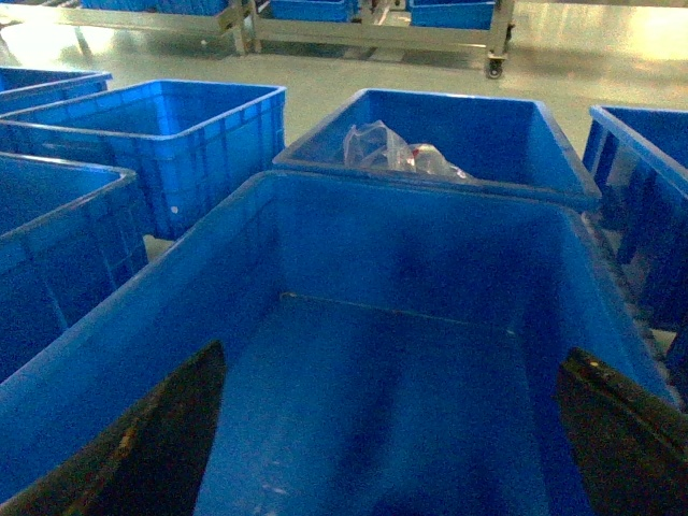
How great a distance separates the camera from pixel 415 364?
1.468ft

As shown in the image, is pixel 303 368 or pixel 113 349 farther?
pixel 303 368

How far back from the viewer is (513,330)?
0.475 m

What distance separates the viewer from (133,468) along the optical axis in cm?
6.8

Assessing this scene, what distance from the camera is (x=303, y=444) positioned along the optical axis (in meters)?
0.372

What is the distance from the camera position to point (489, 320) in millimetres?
483

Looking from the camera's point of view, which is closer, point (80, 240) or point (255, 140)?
point (80, 240)

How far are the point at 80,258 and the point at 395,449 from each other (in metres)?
0.347

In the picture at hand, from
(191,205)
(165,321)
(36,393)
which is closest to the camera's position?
(36,393)

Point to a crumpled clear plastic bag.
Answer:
[403,154]

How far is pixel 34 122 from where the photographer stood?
698 millimetres

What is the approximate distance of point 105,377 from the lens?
26.2 cm

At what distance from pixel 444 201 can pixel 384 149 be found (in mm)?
253

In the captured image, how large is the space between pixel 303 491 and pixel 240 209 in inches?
9.89

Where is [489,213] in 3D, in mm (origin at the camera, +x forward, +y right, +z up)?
(436, 137, 55)

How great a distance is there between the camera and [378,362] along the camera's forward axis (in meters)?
0.451

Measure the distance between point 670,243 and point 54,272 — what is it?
62.1cm

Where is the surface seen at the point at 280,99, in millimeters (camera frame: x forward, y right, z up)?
(893, -151, 349)
